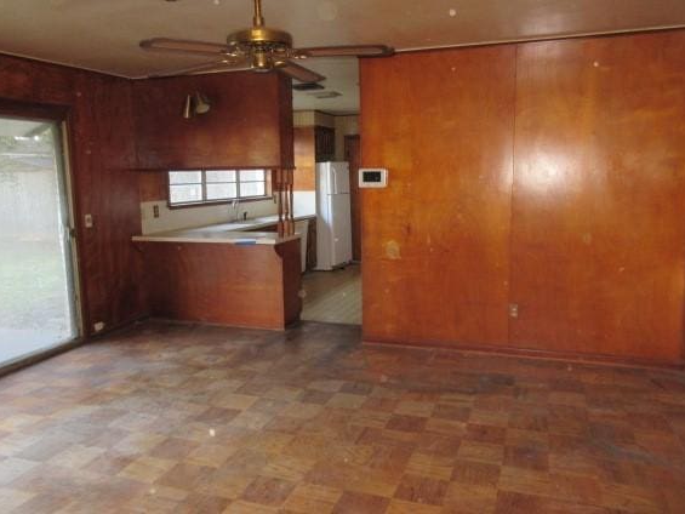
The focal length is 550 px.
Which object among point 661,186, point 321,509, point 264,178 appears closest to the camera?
point 321,509

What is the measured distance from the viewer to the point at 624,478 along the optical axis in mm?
2508

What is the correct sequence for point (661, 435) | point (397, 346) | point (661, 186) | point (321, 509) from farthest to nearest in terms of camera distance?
point (397, 346) > point (661, 186) > point (661, 435) > point (321, 509)

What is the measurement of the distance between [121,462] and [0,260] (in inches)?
82.6

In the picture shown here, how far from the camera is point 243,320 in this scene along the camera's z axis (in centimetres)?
502

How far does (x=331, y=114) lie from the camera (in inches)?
330

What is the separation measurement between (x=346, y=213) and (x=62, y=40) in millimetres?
4964

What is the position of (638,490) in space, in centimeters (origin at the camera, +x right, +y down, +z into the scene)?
(130, 102, 241)

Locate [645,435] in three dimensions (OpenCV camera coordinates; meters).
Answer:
(1.60, 0.95, 2.91)

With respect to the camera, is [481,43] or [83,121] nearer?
[481,43]

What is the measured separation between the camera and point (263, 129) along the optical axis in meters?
4.68

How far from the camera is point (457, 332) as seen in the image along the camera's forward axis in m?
4.27

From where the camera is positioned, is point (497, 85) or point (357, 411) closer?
point (357, 411)

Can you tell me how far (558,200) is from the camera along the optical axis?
12.8ft

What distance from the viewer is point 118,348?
4.50 m

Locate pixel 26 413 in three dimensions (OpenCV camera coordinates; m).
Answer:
(-1.89, 0.94, 3.28)

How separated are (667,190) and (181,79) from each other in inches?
155

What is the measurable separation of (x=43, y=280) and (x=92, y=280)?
0.43 metres

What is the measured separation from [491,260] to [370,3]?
204 centimetres

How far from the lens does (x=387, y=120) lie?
4183mm

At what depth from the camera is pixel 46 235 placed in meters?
4.37

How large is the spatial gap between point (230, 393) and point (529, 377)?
78.7 inches

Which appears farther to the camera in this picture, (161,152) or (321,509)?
(161,152)
